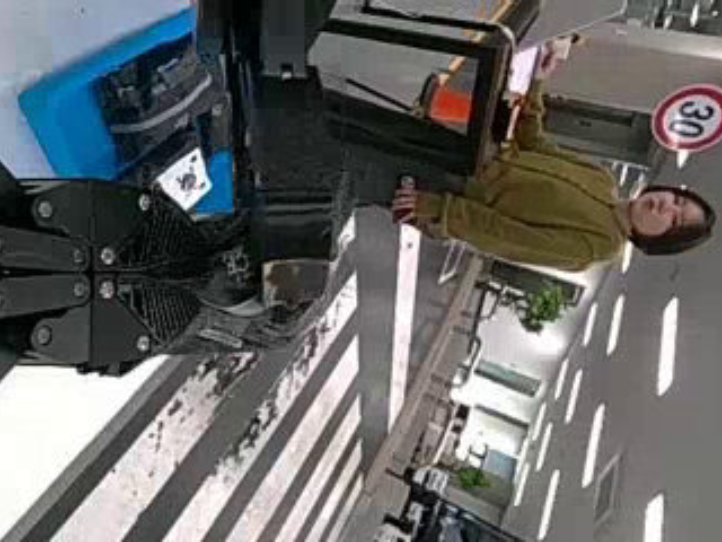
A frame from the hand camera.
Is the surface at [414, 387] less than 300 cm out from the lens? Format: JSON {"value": false}
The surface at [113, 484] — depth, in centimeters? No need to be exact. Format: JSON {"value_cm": 184}
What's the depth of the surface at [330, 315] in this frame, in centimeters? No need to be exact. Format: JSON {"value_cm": 334}
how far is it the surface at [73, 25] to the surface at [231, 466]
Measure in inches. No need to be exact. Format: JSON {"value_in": 105}
